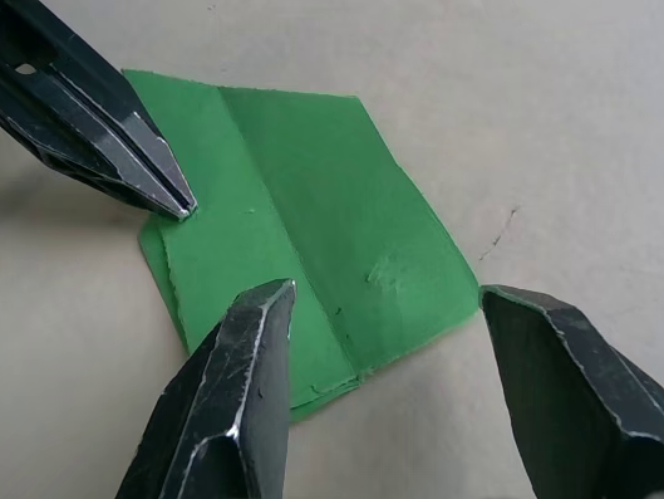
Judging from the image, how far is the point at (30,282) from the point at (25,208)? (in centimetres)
3.0 cm.

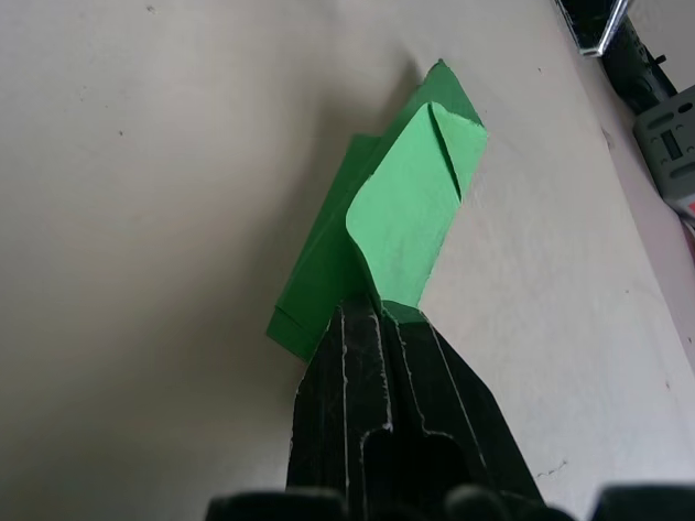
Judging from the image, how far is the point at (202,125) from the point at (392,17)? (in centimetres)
11.9 cm.

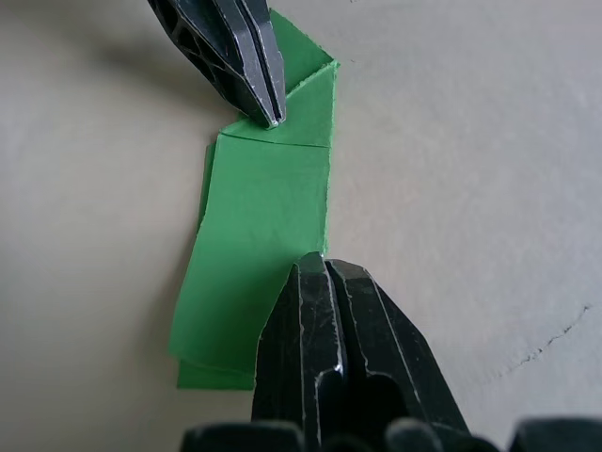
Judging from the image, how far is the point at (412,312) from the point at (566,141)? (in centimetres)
9.1 cm.

